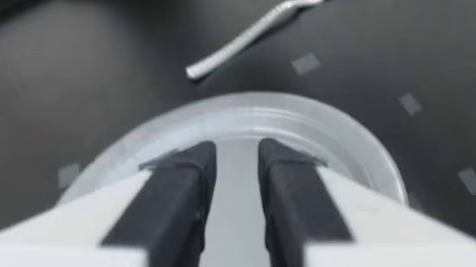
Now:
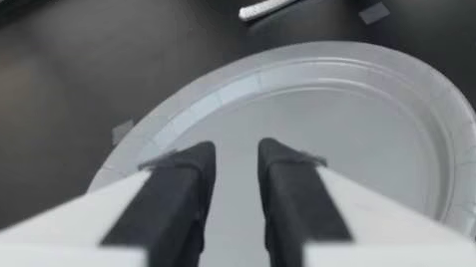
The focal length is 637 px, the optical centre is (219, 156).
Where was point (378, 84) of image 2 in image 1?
[312, 136]
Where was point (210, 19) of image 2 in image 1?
[150, 61]
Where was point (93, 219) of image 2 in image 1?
on the gripper
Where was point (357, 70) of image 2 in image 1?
[293, 121]
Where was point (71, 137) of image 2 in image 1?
[17, 180]
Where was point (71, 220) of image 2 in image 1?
on the gripper
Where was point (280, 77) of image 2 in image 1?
[221, 125]
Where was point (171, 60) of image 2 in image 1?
[114, 102]
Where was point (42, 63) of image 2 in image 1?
out of view
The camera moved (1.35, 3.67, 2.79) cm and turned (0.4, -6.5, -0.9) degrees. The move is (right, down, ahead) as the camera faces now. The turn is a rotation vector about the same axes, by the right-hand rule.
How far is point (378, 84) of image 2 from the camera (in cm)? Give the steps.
Same point in image 1: (312, 136)
Lens distortion: small
Without the rotation = (312, 136) rotated by (-0.4, 6.5, 0.9) degrees = (388, 142)
Shift in y = 142 − 84 = 58 px
Pixels from centre = 142 − 156 = -14 px
Depth = (focal length × move down − pixels from centre × move ahead) ÷ shift = (637 × 3.67 − (-14) × 2.79) ÷ 58 = (2337.79 − (-39.06)) ÷ 58 = 2376.85 ÷ 58 = 41.0 cm
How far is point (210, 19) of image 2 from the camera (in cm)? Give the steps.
Same point in image 1: (150, 61)
Lens distortion: small
Without the rotation = (150, 61) rotated by (-0.4, 6.5, 0.9) degrees = (224, 66)
Shift in y = 66 − 19 = 47 px
Pixels from centre = 66 − 156 = -90 px
Depth = (focal length × move down − pixels from centre × move ahead) ÷ shift = (637 × 3.67 − (-90) × 2.79) ÷ 47 = (2337.79 − (-251.1)) ÷ 47 = 2588.89 ÷ 47 = 55.1 cm
